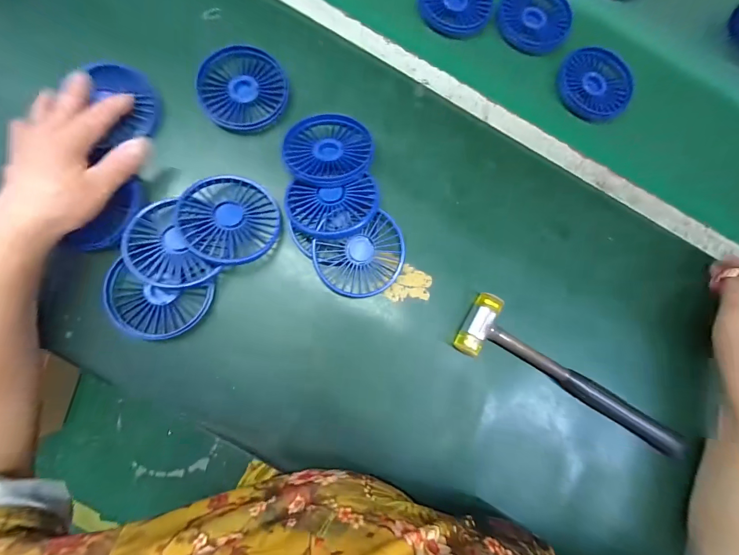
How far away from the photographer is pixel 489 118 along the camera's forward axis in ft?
1.199

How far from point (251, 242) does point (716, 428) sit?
46.9cm

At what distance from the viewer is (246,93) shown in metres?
0.337

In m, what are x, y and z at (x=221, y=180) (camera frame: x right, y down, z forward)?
(-0.140, -0.091, 0.313)

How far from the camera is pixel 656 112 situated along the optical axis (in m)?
0.605

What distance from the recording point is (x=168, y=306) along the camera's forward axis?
300 millimetres

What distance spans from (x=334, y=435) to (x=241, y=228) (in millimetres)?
212

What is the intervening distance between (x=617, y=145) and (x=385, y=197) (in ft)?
2.134

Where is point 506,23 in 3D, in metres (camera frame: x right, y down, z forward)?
(0.162, -0.300, 0.393)

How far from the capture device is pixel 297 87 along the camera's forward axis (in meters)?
0.351

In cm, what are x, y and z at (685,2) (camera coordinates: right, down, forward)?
(46.7, -40.6, 49.2)

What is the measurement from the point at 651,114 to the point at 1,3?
3.268ft

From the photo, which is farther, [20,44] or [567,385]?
[20,44]

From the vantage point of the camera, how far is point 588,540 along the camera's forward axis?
32.2 cm

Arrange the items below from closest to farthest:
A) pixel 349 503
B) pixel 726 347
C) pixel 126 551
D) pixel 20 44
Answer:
1. pixel 126 551
2. pixel 349 503
3. pixel 726 347
4. pixel 20 44

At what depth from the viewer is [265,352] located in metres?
0.316

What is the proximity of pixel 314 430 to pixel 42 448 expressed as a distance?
39.87 inches

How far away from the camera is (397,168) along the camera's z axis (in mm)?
346

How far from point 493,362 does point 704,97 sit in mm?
589

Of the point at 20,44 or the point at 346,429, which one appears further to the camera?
the point at 20,44

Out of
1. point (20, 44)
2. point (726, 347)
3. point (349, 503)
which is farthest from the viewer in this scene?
point (20, 44)

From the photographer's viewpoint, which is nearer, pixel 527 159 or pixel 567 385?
pixel 567 385

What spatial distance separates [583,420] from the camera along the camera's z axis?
331mm
